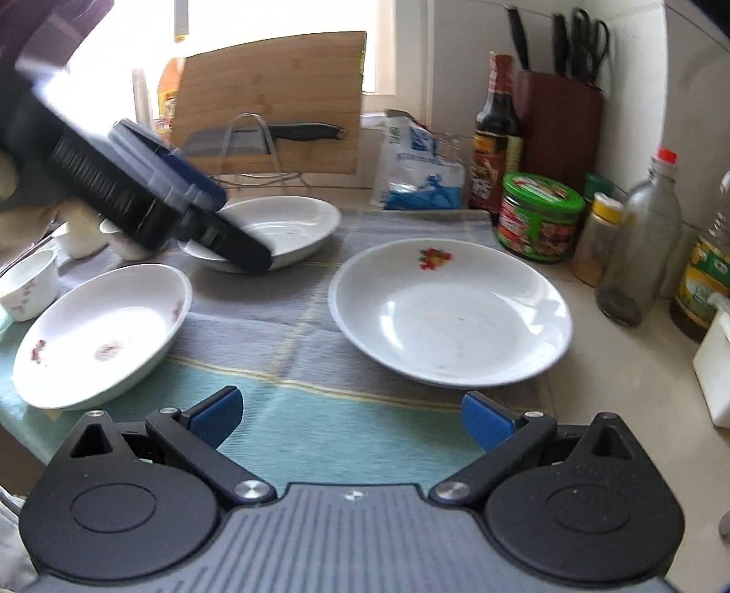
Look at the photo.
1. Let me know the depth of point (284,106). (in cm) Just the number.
45.4
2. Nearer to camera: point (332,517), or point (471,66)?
point (332,517)
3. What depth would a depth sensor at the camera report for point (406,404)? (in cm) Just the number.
20.3
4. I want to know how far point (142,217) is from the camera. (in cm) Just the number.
8.5
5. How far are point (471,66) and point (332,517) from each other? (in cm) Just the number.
58.2
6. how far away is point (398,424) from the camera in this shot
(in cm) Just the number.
19.1
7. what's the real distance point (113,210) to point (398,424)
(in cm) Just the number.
17.7
